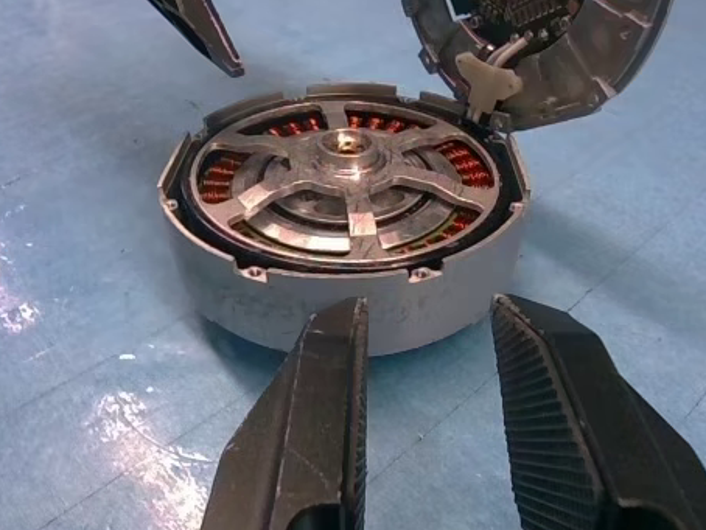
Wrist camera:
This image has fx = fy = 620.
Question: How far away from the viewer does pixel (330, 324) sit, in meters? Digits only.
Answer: 0.085

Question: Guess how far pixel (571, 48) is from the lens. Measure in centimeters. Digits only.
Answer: 14.7

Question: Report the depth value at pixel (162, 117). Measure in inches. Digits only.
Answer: 10.1

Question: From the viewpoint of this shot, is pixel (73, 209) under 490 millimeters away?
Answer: yep

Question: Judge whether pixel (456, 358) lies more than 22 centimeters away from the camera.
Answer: nope

